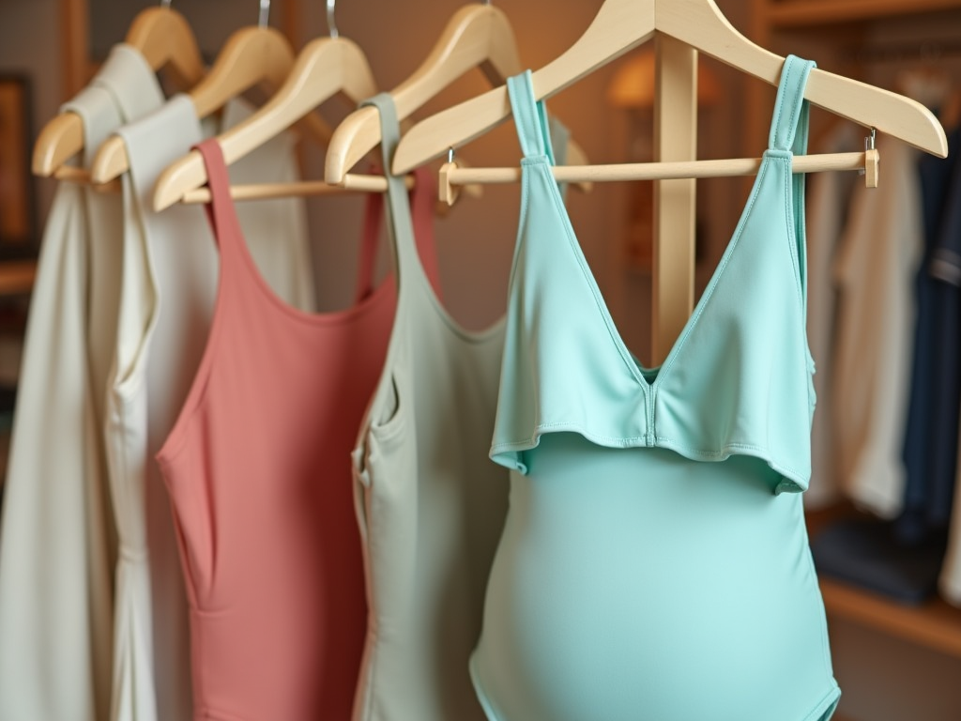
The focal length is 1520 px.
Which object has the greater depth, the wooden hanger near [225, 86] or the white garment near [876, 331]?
The white garment
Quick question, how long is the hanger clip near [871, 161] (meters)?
~0.05 m
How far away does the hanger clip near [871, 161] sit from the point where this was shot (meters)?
~1.20 m
